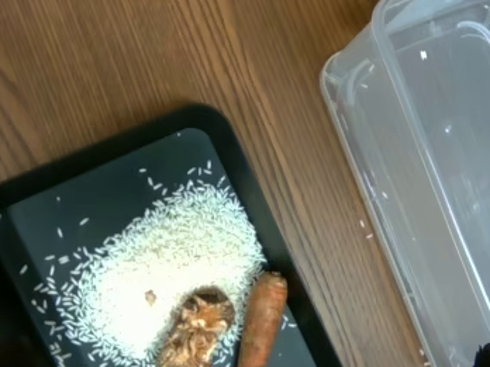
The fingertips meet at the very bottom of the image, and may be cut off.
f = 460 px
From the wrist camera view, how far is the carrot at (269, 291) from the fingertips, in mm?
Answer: It measures 233mm.
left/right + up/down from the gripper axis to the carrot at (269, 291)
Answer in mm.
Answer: It's 9mm right and 129mm down in the gripper's frame.
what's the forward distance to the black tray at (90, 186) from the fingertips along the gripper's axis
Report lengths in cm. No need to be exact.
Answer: The black tray at (90, 186) is 22cm ahead.
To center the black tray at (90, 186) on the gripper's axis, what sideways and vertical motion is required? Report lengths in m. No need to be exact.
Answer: Go 0.12m left and 0.06m down.
